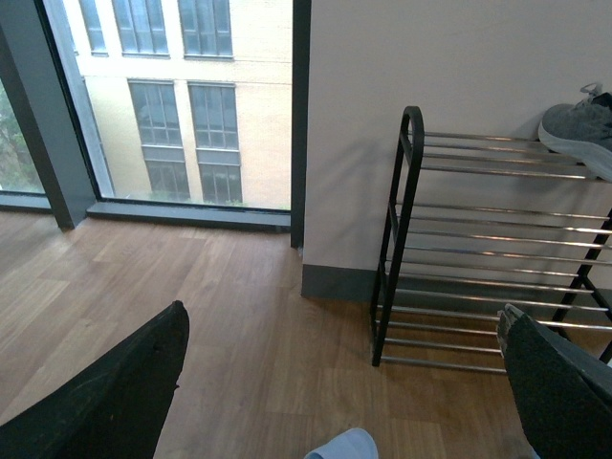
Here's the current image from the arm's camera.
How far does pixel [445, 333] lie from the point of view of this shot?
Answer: 86.1 centimetres
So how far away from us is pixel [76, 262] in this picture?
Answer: 111.7 centimetres
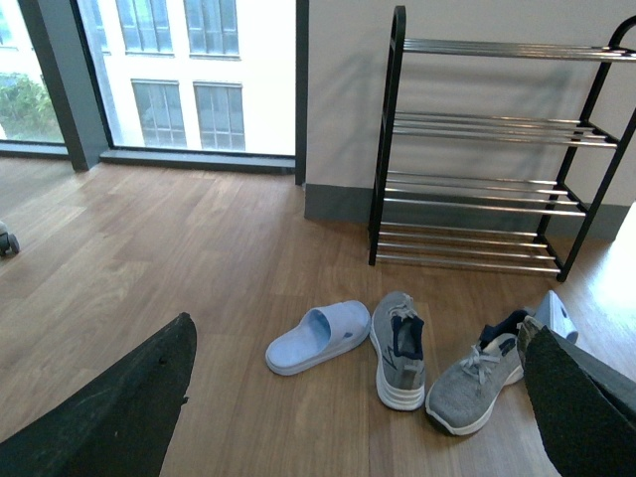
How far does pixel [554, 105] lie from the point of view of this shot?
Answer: 95.4 centimetres
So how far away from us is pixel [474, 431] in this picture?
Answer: 62.9 centimetres
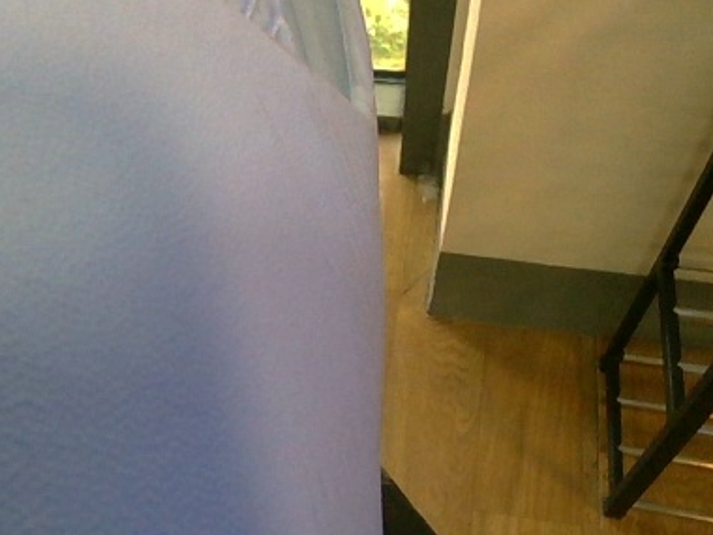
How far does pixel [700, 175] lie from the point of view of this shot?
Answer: 62.3 centimetres
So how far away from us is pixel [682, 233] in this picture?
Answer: 64.5 centimetres
